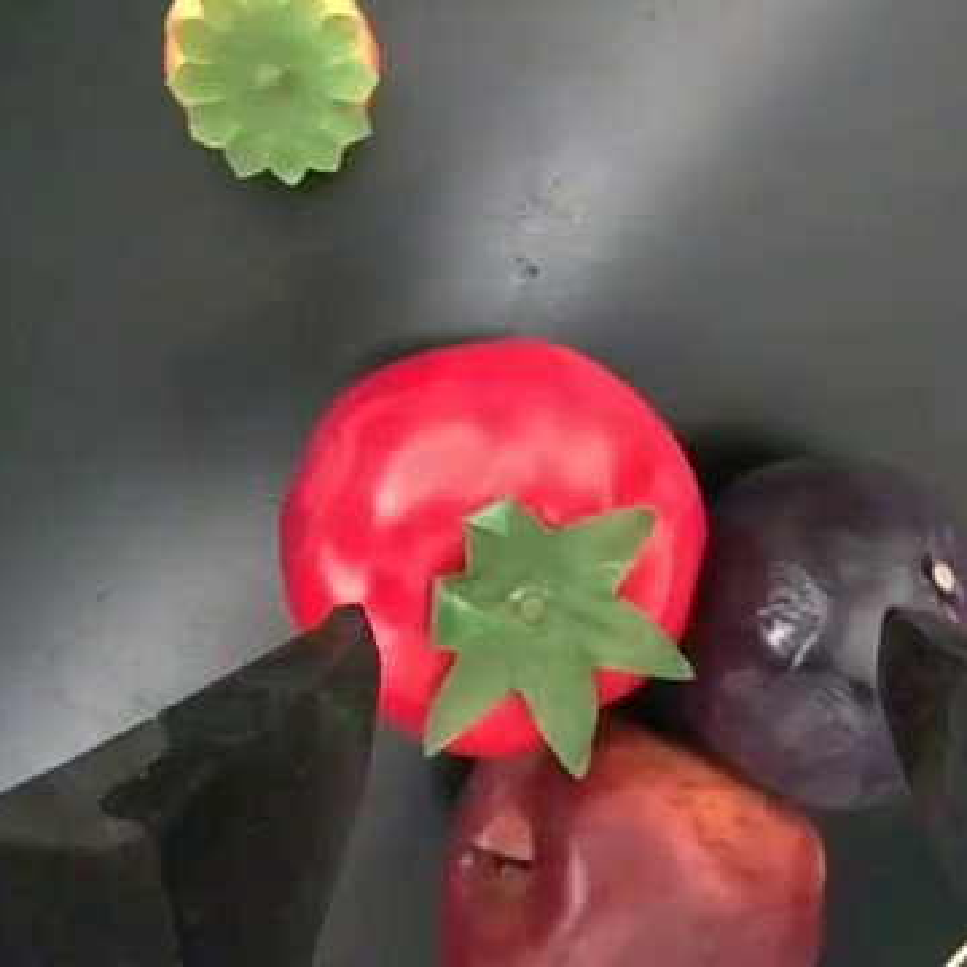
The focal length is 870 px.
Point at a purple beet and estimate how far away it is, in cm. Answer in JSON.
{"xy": [831, 632], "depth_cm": 14.4}
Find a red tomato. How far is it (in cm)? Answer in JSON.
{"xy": [490, 538], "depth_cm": 11.6}
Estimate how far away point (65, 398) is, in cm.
16.2
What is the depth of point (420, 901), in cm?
20.8
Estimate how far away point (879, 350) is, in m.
0.19
